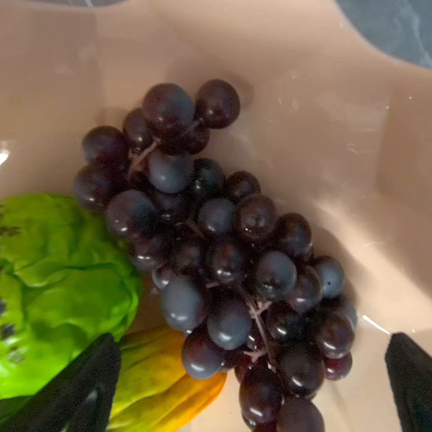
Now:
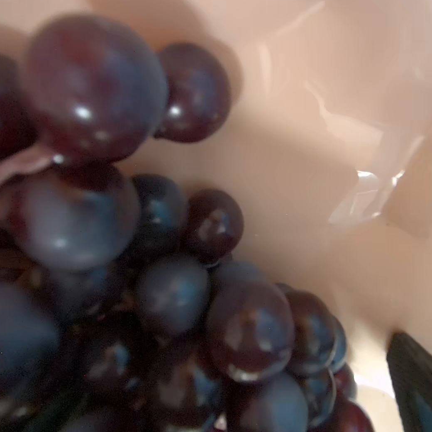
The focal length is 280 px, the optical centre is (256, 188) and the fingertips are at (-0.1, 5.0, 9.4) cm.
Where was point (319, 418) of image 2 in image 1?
[308, 299]
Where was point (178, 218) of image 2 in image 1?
[219, 180]
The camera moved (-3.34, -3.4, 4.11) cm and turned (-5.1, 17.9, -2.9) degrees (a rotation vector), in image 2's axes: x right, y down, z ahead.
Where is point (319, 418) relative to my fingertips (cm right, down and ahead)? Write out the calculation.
Match in image 1: (308, 299)
Lens distortion: small
With the camera's turn undone = (308, 299) rotated by (5.1, -17.9, 2.9) degrees = (215, 271)
Disparity in y = 271 − 418 = -147 px
Pixels from centre = 271 − 188 = 83 px
Depth = (focal length × move down − pixels from centre × move ahead) / disparity = (280 × (-3.4) − 83 × 4.11) / (-147) = (-952 − 341.13) / (-147) = -1293.13 / (-147) = 8.8 cm
Right of the camera ≈ 2.0 cm
Down from the camera ≈ 6.8 cm
Offset = (right, down, depth) − fingertips = (2.0, 6.8, 8.8) − (-0.1, 5.0, 9.4) = (2.1, 1.8, -0.6) cm
If I closed now, would that point be between the fingertips? maybe
